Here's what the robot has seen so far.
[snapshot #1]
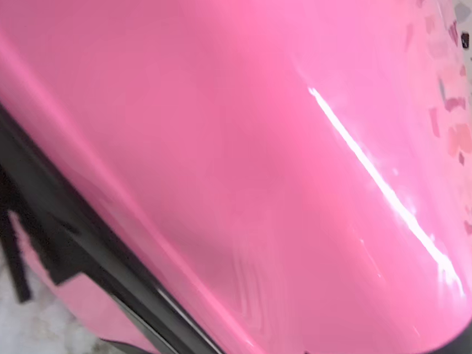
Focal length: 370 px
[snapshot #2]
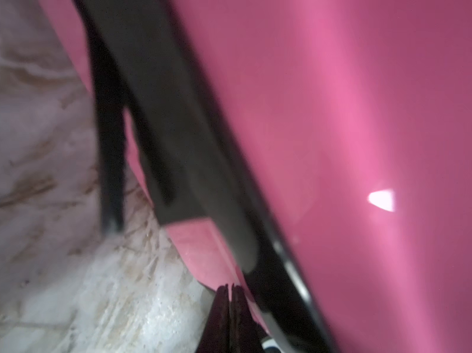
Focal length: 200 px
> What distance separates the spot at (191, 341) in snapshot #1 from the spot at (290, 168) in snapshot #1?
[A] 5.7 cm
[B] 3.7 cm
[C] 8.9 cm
[C] 8.9 cm
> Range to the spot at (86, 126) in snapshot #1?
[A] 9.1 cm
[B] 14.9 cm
[A] 9.1 cm
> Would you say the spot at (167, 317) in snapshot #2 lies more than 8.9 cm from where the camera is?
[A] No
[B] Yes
[B] Yes
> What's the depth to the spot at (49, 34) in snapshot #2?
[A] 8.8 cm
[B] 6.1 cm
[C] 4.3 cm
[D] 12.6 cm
[D] 12.6 cm
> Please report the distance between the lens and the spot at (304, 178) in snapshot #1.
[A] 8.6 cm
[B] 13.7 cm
[A] 8.6 cm
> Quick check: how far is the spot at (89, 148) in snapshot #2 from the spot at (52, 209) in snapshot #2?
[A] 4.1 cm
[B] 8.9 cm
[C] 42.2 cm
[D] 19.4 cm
[A] 4.1 cm
